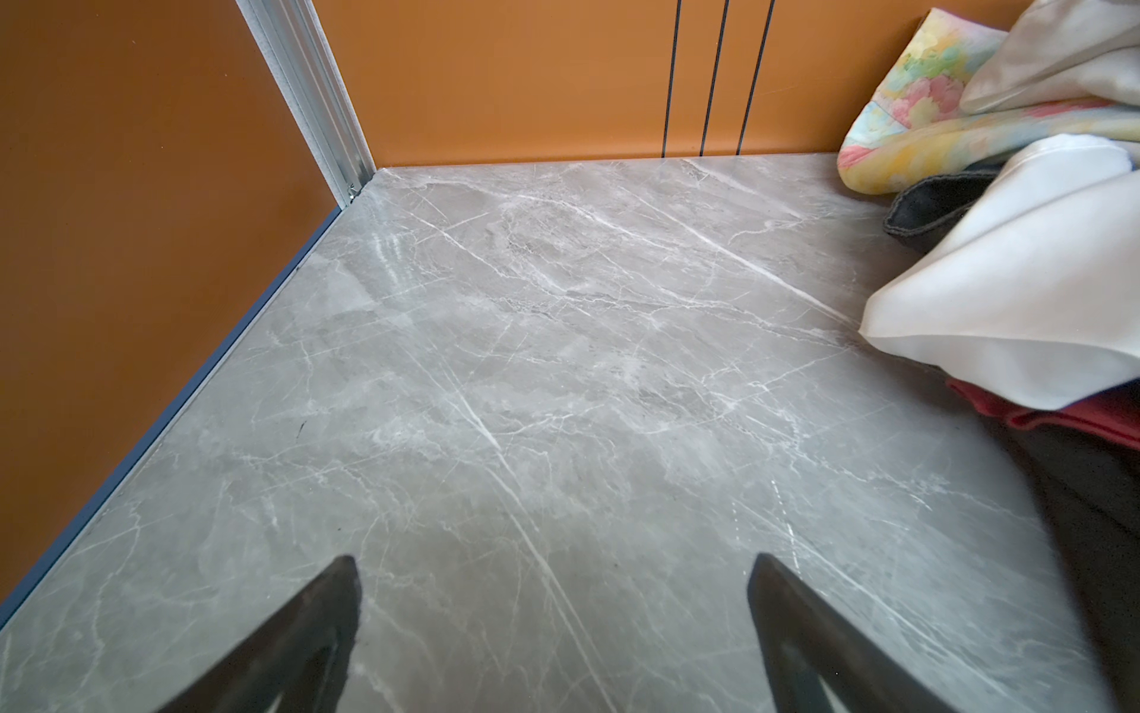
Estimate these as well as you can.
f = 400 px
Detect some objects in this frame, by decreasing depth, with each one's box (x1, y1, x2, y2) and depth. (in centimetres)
yellow floral cloth: [837, 9, 1140, 194]; 29.4 cm
black cloth: [883, 164, 1001, 254]; 23.1 cm

